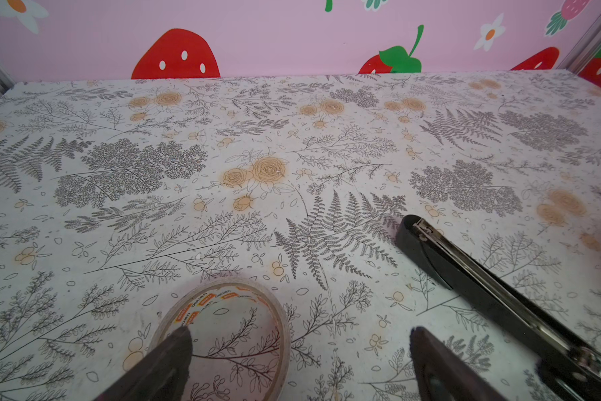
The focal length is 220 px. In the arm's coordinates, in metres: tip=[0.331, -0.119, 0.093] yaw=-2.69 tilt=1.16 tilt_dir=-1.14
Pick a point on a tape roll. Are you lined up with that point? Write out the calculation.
Tape roll: at (233, 315)
Where the gripper would land if it went straight down: (295, 368)
Gap right in the picture ≈ -0.050 m
Gap up in the picture ≈ 0.034 m
Picture right, in the arm's axes = (cos(yaw), sin(yaw)) = (cos(-2.69), sin(-2.69)) = (-0.900, -0.436)
Picture up, in the arm's axes = (-sin(yaw), cos(yaw)) = (0.436, -0.900)
Move = gap right × picture right + gap up × picture up = -0.050 × (-0.900, -0.436) + 0.034 × (0.436, -0.900) = (0.060, -0.009) m
Goal = tip + move = (0.331, -0.119) + (0.060, -0.009) = (0.391, -0.128) m
Length of the move = √(0.060² + (-0.009)²) = 0.061 m
Lined up (within 0.02 m)? 0.061 ≥ 0.02, so no
